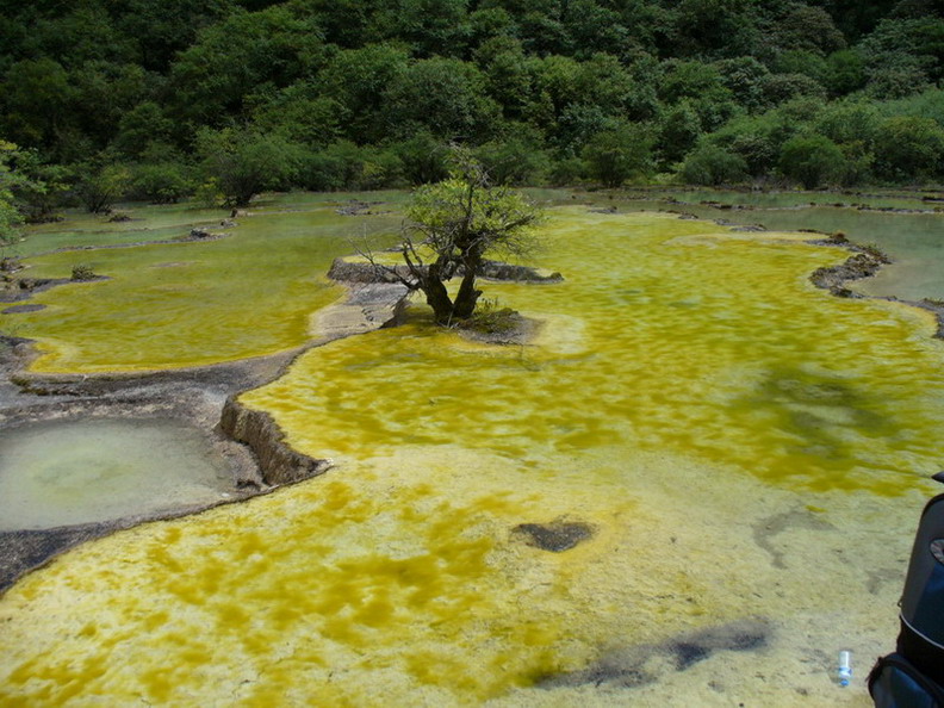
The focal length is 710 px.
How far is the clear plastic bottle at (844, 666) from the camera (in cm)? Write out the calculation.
Edge pixels: (844, 649), (844, 686)
Real size ≈ 21.1 cm
Size in pixels = 686 - 649 = 37 px
Distance = focal length × real size / size in pixels = 710 × 21.1 / 37 = 404.9 cm
